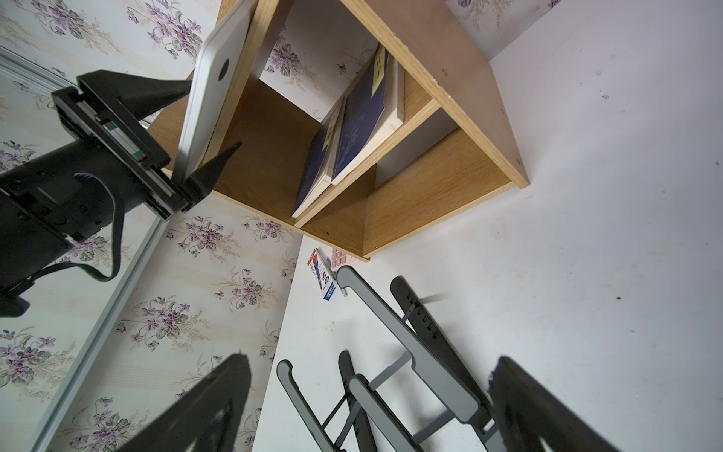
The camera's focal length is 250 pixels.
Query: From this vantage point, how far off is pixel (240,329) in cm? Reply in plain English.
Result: In camera coordinates, pixel (240,329) has a depth of 75.1 centimetres.
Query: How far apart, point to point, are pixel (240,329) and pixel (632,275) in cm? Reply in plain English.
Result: As the crow flies, pixel (240,329) to pixel (632,275) is 83.9 centimetres.
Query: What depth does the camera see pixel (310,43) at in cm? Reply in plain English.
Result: In this image, the depth of pixel (310,43) is roughly 51.9 centimetres.
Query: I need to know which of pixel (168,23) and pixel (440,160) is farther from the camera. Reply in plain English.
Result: Between pixel (168,23) and pixel (440,160), the more distant from the lens is pixel (168,23).
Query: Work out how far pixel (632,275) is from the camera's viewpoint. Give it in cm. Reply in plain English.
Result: Measured from the camera, pixel (632,275) is 21.3 centimetres away.
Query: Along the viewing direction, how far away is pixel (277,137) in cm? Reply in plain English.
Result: The camera is separated from pixel (277,137) by 48.9 centimetres.
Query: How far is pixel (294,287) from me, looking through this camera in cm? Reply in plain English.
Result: The range from the camera to pixel (294,287) is 78.9 centimetres.
